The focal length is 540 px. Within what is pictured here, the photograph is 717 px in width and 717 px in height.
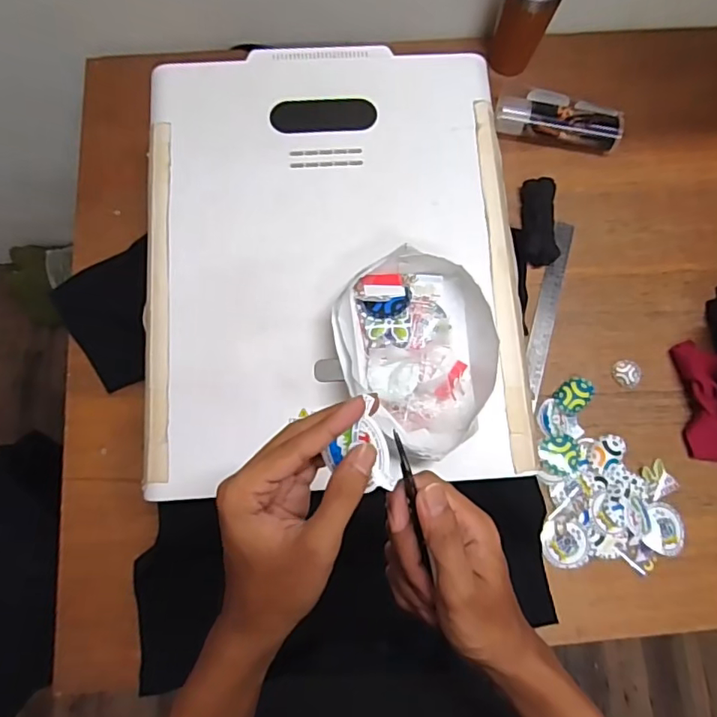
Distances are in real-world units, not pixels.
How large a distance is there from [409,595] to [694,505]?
1.734 ft

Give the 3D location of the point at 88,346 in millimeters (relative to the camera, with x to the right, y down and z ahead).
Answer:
(-361, -16, 717)

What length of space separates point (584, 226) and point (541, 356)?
0.21m

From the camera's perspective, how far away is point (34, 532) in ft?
3.22

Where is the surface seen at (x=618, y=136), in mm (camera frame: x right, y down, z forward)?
(381, -325, 787)

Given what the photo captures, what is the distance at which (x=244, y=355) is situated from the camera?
0.57 meters

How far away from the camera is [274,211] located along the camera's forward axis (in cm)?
60.3

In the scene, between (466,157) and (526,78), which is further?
(526,78)

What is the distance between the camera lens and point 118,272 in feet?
2.44

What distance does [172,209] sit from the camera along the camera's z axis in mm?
595

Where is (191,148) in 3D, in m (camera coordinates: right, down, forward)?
(-0.190, -0.239, 0.612)

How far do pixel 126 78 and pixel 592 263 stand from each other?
78.2 cm

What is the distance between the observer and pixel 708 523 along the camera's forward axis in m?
0.69

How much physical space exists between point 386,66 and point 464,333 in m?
0.34

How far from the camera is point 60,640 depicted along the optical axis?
2.092ft

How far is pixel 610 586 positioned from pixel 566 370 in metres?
0.28

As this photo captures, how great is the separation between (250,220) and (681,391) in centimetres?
60.6

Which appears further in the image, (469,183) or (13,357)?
(13,357)

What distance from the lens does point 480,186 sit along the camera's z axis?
60.8 cm

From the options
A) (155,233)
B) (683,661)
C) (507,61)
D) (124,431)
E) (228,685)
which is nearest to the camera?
(228,685)

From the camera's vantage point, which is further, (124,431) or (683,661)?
(683,661)

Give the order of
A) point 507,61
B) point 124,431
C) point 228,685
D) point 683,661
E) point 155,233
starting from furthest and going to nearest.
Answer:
point 683,661, point 507,61, point 124,431, point 155,233, point 228,685

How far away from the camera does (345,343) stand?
1.695 feet
